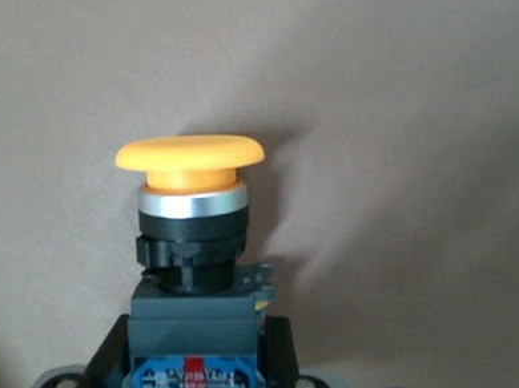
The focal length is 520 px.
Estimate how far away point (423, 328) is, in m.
0.154
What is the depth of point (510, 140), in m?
0.148
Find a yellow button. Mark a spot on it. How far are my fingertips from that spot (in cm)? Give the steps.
Where the fingertips would meet: at (204, 344), depth ≈ 16.4 cm
Yellow button: at (180, 162), depth ≈ 12.9 cm
Forward = object depth − fingertip depth = 12.9 − 16.4 = -3.5 cm
Right of the fingertips ≈ -0.4 cm
Down from the fingertips ≈ -5.8 cm
Distance = √(forward² + right² + down²) = √((-3.5)² + (-0.4)² + (-5.8)²) = 6.8 cm
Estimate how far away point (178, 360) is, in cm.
12.9
